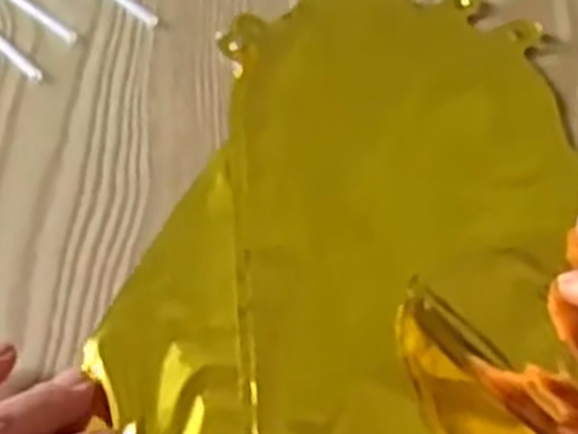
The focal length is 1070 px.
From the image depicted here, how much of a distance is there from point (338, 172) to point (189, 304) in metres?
0.081

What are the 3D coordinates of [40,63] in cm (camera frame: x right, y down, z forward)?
(-10.6, -6.6, 45.1)

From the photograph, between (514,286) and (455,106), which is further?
(455,106)

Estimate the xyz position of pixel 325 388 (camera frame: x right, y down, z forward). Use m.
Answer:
(0.011, 0.057, 0.360)

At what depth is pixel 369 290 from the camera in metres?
0.389

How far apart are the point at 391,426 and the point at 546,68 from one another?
0.598 feet

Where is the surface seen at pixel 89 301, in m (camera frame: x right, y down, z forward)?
(-0.071, 0.030, 0.378)

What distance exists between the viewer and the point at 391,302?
1.273 ft

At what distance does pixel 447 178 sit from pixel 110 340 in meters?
0.144

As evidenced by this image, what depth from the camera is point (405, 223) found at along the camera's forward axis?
407 mm

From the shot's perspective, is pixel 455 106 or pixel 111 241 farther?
pixel 455 106

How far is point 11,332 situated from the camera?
0.367m

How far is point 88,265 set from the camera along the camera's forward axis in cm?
38.9

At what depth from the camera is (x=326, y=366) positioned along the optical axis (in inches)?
14.41

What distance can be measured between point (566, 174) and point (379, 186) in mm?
69

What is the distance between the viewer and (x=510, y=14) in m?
0.483

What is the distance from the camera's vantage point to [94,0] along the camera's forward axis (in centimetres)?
47.6

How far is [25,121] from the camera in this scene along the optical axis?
0.432m

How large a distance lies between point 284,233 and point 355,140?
52mm

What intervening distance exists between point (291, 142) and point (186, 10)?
95 millimetres
